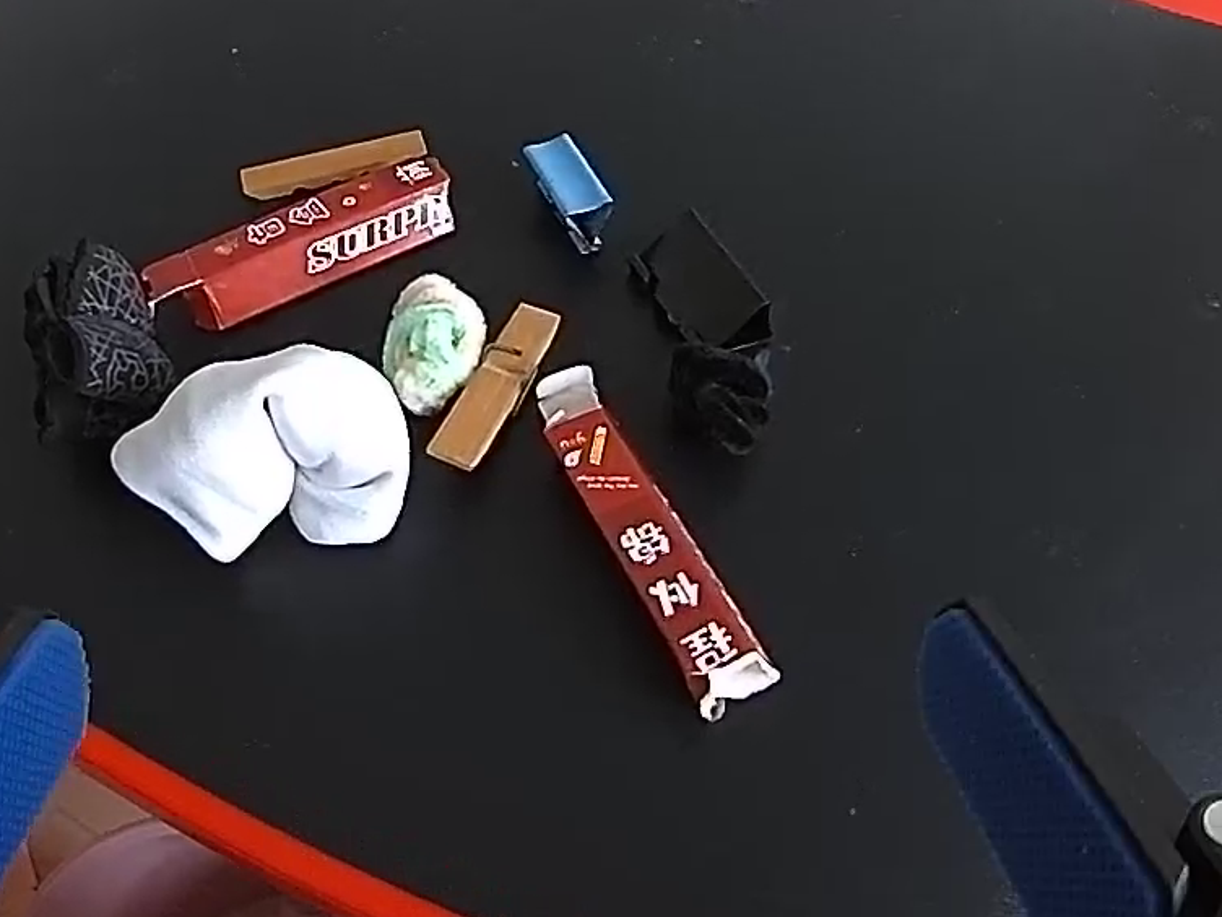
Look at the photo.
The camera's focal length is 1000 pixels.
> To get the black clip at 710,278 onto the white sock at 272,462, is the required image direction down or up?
down
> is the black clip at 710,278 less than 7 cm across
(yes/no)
Yes.
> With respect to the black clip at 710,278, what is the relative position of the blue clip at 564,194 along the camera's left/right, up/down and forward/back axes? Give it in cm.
3.9 left; 2.4 up; 1.3 forward
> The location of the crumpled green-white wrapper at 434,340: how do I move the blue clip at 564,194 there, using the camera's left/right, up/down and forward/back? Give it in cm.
3.5 left; 4.1 down; 2.8 back
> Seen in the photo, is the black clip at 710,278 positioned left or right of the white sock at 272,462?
right
